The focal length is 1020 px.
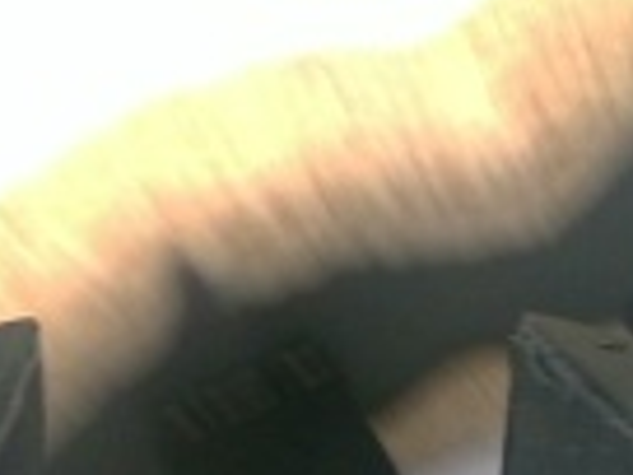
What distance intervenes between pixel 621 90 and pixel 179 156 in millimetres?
74

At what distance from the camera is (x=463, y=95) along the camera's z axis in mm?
173

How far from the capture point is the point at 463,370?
0.231 metres

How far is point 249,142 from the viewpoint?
167mm

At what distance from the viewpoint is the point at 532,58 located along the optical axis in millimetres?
175

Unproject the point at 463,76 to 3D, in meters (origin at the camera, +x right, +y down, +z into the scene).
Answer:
(0.024, -0.026, 0.174)

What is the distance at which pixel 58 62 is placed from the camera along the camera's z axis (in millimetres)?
412

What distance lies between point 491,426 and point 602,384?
157mm

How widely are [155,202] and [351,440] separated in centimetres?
7.0

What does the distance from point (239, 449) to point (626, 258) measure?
0.298ft

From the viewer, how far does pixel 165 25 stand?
415 mm

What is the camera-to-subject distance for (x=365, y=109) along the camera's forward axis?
0.558 ft

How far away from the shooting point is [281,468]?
0.201 m

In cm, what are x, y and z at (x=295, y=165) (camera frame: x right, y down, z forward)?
(-0.4, -1.1, 16.6)

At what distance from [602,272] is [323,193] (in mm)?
82

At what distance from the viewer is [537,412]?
9.4 cm

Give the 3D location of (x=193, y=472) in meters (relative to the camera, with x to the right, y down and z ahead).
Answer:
(-0.025, 0.048, 0.200)

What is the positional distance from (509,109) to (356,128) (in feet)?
0.084
